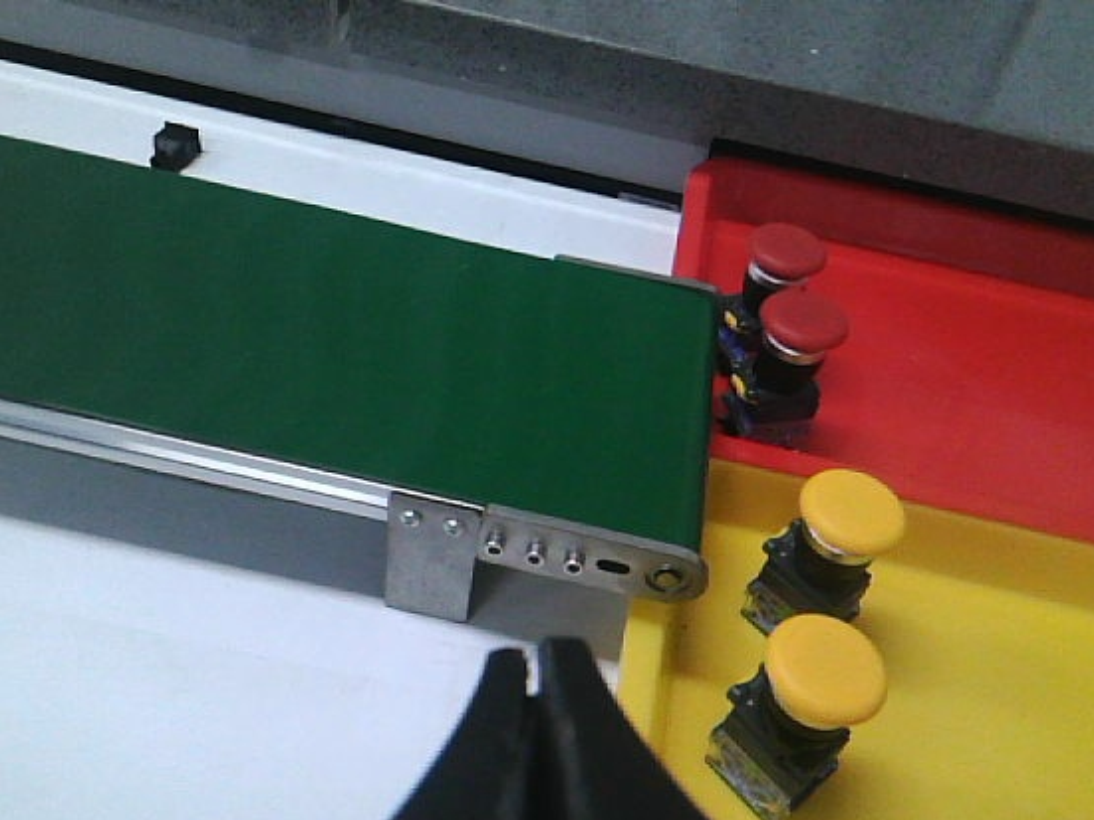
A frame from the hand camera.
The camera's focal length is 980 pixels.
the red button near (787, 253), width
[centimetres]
The red button near (787, 253): about 3.4 centimetres.
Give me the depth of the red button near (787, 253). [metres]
Approximately 0.456 metres.
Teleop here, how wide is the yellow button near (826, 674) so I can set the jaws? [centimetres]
Around 3.7 centimetres, I'd say.
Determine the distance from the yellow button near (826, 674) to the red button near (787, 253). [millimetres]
Just about 225 millimetres.
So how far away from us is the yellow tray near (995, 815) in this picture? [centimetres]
Somewhere near 35.9 centimetres.
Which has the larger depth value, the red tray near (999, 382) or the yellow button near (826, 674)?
The red tray, I'd say.
